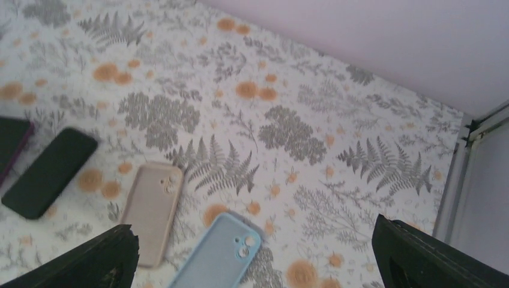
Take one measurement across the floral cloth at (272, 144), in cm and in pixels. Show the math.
Physical span ≈ 73.3 cm
Edges: (28, 144), (454, 144)
Apparent span = 454 - 28 = 426 px
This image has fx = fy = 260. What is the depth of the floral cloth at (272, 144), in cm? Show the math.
Depth = focal length * physical span / apparent span = 260 * 73.3 / 426 = 44.7 cm
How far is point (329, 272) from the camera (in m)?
0.36
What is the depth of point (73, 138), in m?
0.43
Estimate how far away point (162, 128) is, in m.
0.45
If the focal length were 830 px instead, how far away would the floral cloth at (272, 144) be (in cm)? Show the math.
Depth = focal length * physical span / apparent span = 830 * 73.3 / 426 = 142.8 cm
